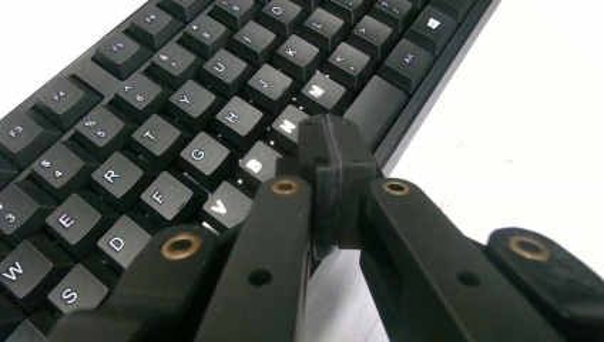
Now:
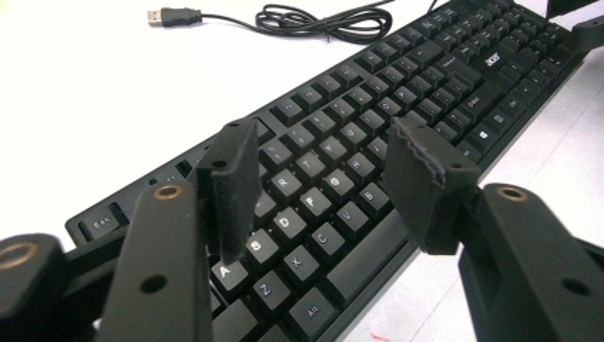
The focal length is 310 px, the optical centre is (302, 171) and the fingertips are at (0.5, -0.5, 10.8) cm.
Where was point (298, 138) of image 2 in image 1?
[135, 96]
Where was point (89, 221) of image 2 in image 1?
out of view
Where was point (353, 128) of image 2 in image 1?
[226, 59]
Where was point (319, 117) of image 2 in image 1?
[170, 52]
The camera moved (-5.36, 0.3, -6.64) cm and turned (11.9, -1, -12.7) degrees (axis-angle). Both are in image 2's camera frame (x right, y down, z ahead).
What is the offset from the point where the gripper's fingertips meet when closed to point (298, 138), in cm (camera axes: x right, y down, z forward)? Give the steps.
Match in image 1: (135, 96)
Lens distortion: small
Corrected for the turn = (135, 96) rotated by (-11.9, 1, 12.7) degrees = (161, 129)
Disparity in x = 161 - 298 = -137 px
Pixels from centre = 161 - 302 = -141 px
Depth = (focal length × move right - pixels from centre × move ahead) / disparity = (310 × (-5.36) - (-141) × (-6.64)) / (-137) = (-1661.6 - 936.24) / (-137) = -2597.84 / (-137) = 19.0 cm
Right of the camera = (x - centre x) × depth / focal length = (298 - 302) × 19.0 / 310 = -0.2 cm
Down from the camera = (y - centre y) × depth / focal length = (138 - 171) × 19.0 / 310 = -2.0 cm
Offset = (right, down, depth) - fingertips = (-0.2, -2.0, 19.0) - (0.5, -0.5, 10.8) = (-0.7, -1.5, 8.2) cm
Between the fingers? no
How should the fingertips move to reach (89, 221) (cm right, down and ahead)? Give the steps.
Match in image 1: out of view, so can't triangulate
Estimated depth ≈ 14.9 cm
Right of the camera ≈ -10.4 cm
Down from the camera ≈ 2.5 cm
Offset = (right, down, depth) - fingertips = (-10.4, 2.5, 14.9) - (0.5, -0.5, 10.8) = (-10.9, 3.0, 4.1) cm
Between the fingers? no
